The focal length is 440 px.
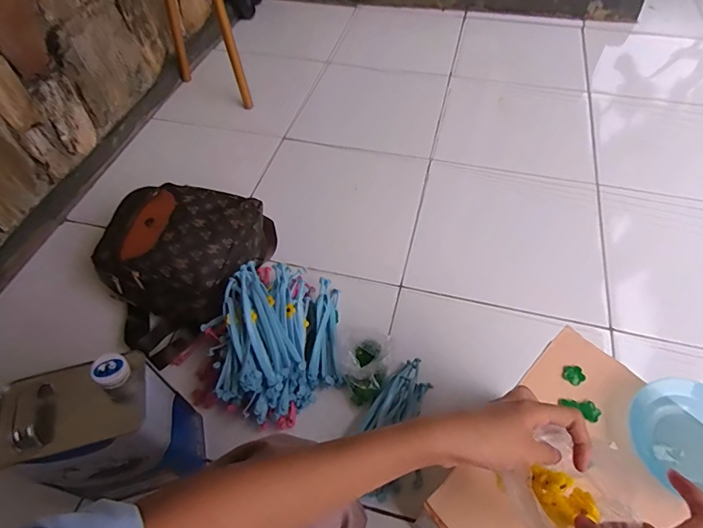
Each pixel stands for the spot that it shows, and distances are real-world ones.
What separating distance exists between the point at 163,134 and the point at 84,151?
7.57 inches

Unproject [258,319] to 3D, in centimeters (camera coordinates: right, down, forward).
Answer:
(-15.0, 8.9, 70.5)

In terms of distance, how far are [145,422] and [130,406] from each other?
0.148 feet

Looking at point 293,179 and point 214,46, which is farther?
point 214,46

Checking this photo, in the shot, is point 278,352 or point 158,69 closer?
point 278,352

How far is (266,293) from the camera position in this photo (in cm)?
72.6

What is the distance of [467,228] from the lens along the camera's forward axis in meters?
0.966

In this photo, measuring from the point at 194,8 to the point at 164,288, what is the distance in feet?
3.218

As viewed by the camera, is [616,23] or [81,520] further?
[616,23]

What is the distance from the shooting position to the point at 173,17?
123.0cm

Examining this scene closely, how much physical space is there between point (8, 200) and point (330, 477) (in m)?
0.927

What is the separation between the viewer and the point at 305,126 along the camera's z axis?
1.172 metres

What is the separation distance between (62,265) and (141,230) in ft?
1.005

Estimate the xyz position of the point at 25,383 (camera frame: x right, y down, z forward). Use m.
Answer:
(-0.385, 0.141, 0.519)

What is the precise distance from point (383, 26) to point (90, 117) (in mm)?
983

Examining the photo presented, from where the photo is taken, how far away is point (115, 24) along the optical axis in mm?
1047

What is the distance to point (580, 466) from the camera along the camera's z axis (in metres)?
0.333

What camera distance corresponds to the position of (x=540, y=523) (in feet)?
1.092

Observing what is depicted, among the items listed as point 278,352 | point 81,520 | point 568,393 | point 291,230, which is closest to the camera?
point 81,520

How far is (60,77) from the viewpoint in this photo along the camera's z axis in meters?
0.929

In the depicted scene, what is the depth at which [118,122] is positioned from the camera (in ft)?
3.591

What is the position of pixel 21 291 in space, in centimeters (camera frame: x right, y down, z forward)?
(-66.6, 5.5, 88.7)

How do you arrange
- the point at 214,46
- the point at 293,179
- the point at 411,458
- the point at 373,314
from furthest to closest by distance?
the point at 214,46 → the point at 293,179 → the point at 373,314 → the point at 411,458
